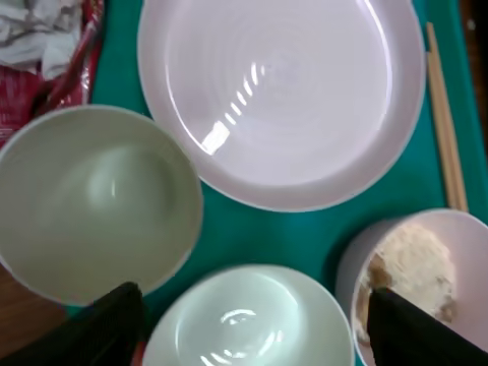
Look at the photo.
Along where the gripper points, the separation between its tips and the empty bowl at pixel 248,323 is 8.6 cm.
